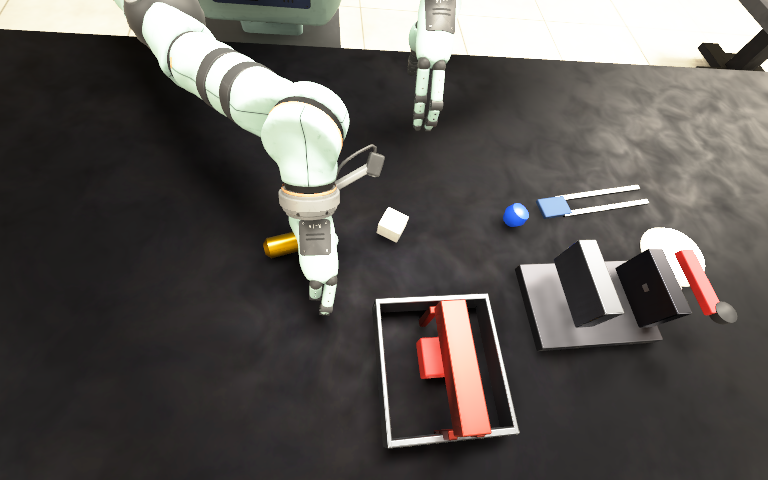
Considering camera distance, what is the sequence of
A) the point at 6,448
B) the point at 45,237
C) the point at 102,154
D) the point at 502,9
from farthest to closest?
the point at 502,9 → the point at 102,154 → the point at 45,237 → the point at 6,448

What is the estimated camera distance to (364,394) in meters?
0.45

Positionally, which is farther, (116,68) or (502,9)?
(502,9)

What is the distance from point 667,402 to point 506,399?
240 millimetres

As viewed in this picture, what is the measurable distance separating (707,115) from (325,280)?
0.88m

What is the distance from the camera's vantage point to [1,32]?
2.087ft

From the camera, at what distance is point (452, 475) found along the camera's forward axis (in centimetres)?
41.8

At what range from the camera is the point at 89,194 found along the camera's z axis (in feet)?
1.70

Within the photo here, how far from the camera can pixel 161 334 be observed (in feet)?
1.47

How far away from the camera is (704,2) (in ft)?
9.18

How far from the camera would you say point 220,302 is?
0.47m

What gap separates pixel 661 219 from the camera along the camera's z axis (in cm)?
63.1

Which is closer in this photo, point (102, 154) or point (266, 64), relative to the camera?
point (102, 154)

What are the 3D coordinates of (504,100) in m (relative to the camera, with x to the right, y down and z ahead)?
(0.233, -0.270, 0.719)

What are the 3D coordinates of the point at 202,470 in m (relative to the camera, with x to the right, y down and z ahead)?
(-0.191, 0.243, 0.391)

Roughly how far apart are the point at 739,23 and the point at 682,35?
0.61 metres

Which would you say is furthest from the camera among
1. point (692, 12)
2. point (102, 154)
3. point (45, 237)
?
point (692, 12)

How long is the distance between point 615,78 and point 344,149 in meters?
0.62

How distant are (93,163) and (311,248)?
39.1 cm

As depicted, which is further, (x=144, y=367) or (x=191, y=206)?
(x=191, y=206)

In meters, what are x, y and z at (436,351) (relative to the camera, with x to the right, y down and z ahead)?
(0.064, 0.136, 0.452)

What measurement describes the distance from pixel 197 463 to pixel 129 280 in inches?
9.35

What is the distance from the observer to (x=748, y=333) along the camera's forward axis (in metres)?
0.55
